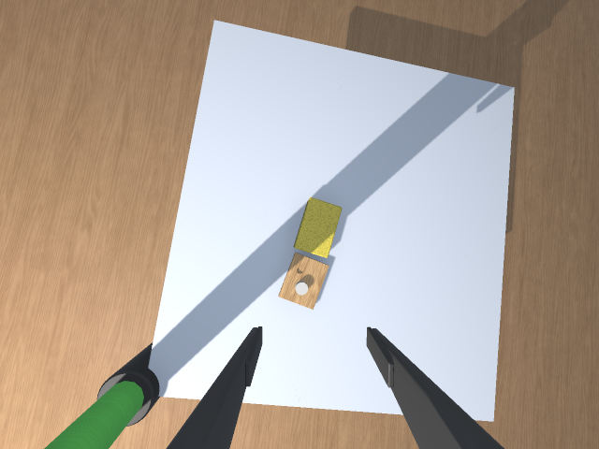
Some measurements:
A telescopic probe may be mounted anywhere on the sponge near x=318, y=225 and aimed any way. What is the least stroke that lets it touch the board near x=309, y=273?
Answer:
0.7 cm.
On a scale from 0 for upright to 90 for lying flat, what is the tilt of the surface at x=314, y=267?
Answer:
90 degrees.
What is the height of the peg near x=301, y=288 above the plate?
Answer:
1.3 cm.
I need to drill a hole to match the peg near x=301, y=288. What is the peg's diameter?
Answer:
2.3 cm.
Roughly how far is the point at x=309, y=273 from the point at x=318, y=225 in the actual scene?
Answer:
9.2 cm.
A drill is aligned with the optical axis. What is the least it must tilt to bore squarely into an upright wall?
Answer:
83 degrees.
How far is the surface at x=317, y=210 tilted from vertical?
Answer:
90 degrees.
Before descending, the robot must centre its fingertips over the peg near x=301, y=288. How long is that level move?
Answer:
3.7 cm.
